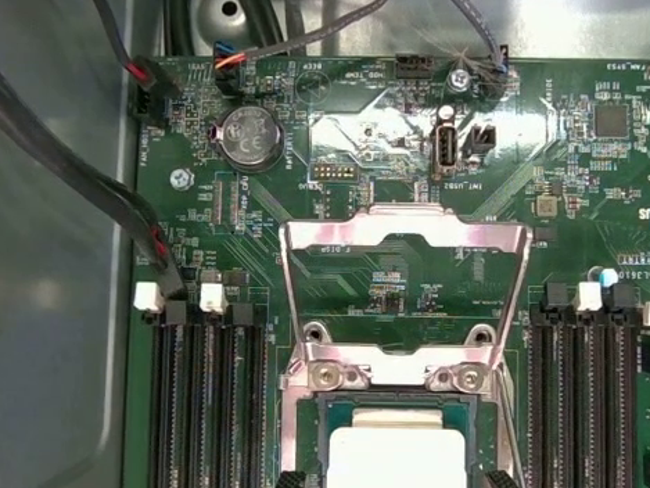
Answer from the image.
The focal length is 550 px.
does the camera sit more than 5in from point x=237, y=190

Yes.

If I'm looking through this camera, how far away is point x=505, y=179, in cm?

18.1

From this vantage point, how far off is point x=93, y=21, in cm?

17.2

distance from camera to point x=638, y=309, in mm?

163

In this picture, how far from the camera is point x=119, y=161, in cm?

18.8

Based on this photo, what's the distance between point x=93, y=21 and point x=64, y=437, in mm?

122

